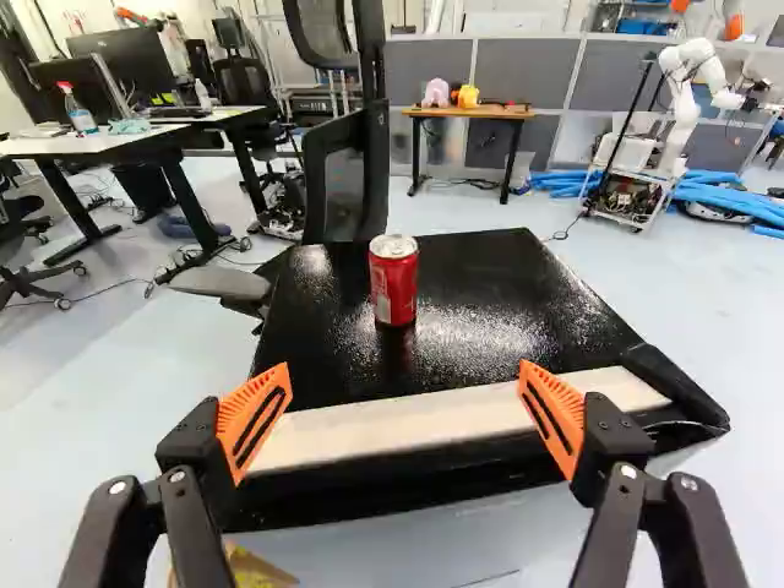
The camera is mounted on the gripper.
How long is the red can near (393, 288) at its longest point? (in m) I make the red can near (393, 288) about 0.112 metres.
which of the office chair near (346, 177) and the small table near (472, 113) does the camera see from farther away The small table is further away.
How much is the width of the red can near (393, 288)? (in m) Just about 0.054 metres.
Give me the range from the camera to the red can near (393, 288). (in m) The depth is 0.334 metres.
